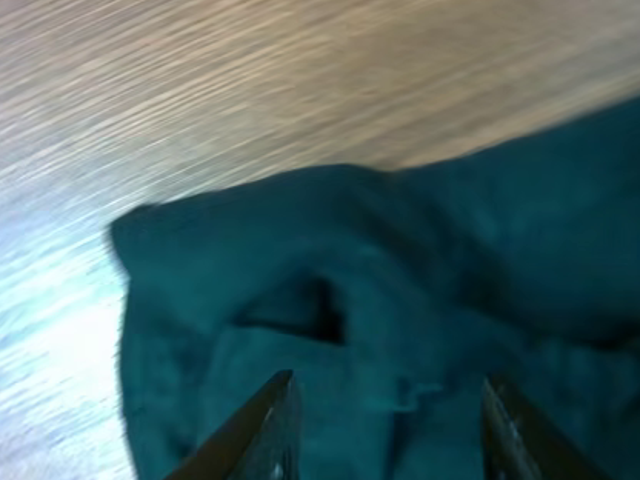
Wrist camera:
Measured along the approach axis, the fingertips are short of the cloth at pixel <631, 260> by 9.3 cm.
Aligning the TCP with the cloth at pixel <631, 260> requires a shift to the right.
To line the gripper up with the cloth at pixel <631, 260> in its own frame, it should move 9.1 cm right and 2.6 cm down.
